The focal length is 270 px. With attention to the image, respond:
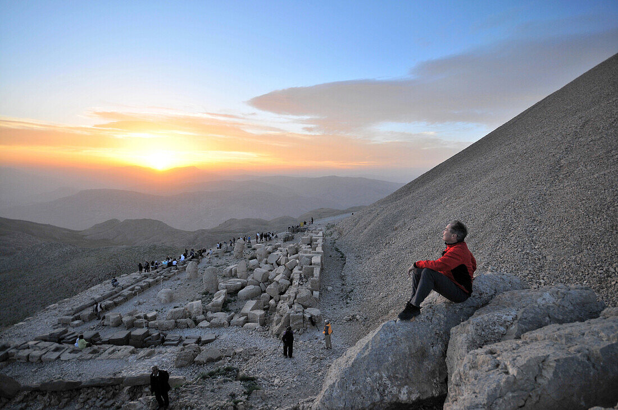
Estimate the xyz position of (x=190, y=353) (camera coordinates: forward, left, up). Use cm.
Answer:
(895, 398, -499)

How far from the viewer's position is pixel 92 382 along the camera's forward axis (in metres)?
8.23

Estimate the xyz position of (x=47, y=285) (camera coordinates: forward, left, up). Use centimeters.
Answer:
(2025, 1994, -612)

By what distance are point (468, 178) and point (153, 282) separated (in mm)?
23115

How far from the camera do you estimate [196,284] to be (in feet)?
57.9

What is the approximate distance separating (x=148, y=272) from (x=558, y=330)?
2374cm

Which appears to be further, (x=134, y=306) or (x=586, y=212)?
(x=134, y=306)

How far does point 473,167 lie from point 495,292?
61.6 feet

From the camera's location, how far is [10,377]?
8.30 metres

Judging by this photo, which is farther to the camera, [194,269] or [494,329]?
[194,269]

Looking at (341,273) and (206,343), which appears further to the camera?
(341,273)

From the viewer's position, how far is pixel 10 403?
7.97 metres

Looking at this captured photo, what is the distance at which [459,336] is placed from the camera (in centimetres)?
381

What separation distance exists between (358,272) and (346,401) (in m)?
11.6

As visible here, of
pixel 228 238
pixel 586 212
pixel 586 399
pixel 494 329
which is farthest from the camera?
pixel 228 238

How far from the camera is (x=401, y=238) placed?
1636 centimetres

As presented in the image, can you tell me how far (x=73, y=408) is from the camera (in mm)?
7965

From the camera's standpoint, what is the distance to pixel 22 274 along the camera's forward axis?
22438 millimetres

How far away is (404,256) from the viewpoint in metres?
14.0

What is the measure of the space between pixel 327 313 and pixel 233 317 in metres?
4.39

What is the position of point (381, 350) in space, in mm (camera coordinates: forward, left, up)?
(4203, -1142, -2311)

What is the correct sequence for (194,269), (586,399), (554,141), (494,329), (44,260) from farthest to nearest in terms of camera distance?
(44,260) > (194,269) > (554,141) > (494,329) > (586,399)

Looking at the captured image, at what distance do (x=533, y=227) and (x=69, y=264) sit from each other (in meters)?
32.8
